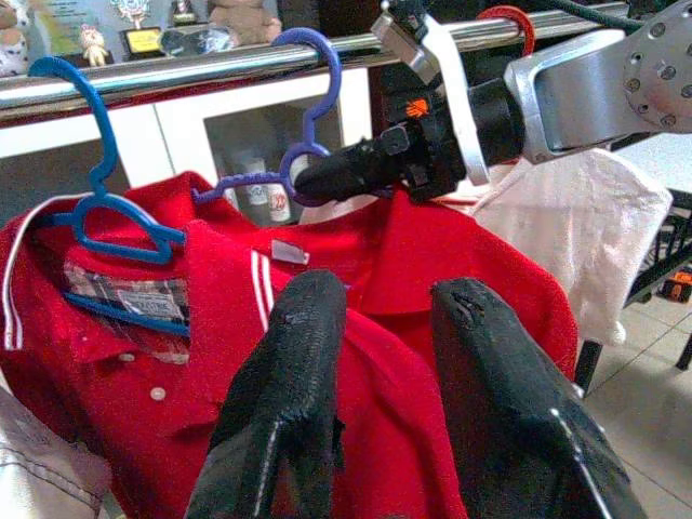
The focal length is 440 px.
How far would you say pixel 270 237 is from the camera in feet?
1.007

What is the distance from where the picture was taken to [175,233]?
0.236m

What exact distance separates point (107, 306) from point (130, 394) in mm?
76

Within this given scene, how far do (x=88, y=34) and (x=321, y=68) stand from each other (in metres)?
0.730

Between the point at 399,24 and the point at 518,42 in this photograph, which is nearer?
the point at 399,24

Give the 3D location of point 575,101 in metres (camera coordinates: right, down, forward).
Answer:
(0.110, -0.076, 0.209)

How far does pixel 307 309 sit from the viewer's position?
0.252 feet

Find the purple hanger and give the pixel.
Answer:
(308, 163)

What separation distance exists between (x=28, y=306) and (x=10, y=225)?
51 mm

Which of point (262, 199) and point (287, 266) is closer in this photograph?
point (287, 266)

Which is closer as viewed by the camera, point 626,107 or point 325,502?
point 325,502

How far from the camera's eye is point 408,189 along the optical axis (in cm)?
26.0

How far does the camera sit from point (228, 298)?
21.5cm

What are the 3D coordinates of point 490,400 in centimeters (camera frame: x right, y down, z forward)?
(2.1, 2.1, 6.3)

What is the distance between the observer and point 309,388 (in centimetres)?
6.2

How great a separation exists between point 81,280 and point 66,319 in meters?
0.027

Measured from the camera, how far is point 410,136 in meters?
0.228

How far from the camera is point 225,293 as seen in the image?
215 millimetres
